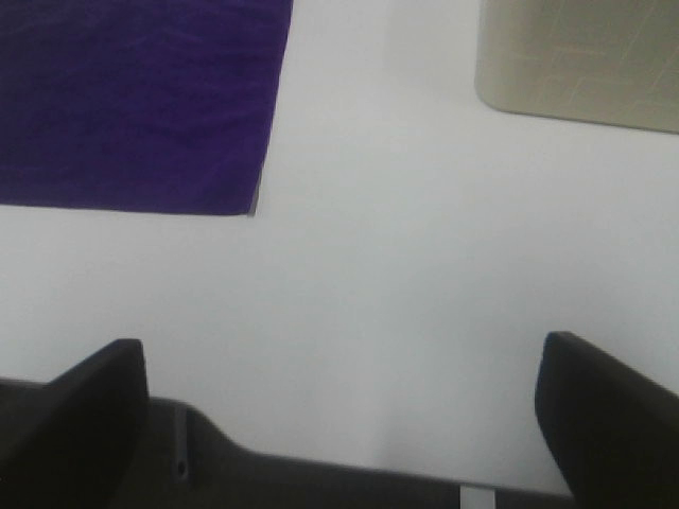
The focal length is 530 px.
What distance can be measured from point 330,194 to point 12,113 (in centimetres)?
29.8

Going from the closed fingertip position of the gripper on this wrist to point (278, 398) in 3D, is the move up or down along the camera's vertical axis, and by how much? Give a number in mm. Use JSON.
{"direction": "down", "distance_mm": 75}

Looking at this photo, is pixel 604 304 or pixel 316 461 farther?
pixel 604 304

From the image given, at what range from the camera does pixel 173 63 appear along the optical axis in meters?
0.496

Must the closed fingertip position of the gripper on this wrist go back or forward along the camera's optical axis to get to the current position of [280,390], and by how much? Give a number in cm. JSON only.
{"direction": "forward", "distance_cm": 23.0}

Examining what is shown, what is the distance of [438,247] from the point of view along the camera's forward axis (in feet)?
1.328

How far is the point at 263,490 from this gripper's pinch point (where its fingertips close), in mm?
241

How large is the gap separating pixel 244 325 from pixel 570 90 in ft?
1.065

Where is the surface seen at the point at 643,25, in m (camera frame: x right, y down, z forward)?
(0.214, -0.149, 0.378)

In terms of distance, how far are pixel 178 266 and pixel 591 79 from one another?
0.356 metres

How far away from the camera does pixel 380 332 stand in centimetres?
37.0

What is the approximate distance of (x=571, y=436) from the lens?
0.349 feet

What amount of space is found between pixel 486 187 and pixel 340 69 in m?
0.184

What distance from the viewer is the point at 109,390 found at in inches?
3.99

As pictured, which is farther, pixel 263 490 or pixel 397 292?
pixel 397 292

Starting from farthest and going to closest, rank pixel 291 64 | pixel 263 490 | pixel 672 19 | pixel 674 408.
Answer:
pixel 291 64 > pixel 672 19 > pixel 263 490 > pixel 674 408

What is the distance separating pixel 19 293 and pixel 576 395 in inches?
15.68

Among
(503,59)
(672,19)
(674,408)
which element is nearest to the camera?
(674,408)

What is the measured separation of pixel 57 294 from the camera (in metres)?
0.388

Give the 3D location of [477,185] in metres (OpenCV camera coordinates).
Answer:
(0.113, -0.042, 0.435)

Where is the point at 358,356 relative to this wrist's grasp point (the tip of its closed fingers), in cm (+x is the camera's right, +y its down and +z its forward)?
(1.2, 5.1, 24.1)

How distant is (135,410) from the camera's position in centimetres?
11.3

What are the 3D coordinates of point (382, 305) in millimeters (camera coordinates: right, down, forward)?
(31, 50, 380)

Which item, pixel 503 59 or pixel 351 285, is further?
pixel 503 59

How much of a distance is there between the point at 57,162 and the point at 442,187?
0.322 meters

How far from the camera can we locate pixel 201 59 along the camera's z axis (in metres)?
0.496

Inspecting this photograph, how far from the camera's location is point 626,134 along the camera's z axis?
1.524 ft
